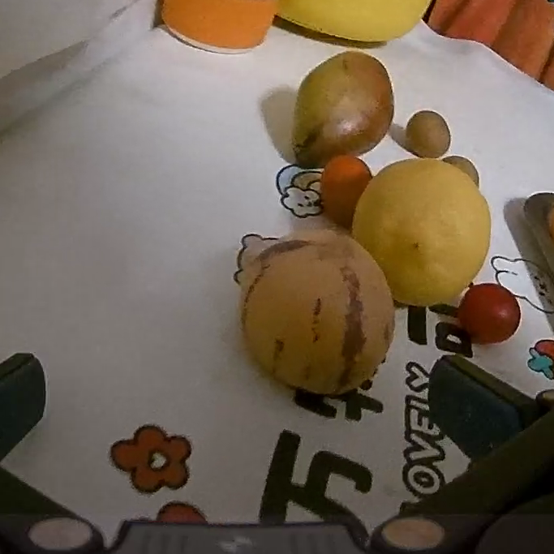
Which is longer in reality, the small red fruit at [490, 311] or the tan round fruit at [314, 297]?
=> the tan round fruit
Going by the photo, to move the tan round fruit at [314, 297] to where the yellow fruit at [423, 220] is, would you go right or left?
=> right
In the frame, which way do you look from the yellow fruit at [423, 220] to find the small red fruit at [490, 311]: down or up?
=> down
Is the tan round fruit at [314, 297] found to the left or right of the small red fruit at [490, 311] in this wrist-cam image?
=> left
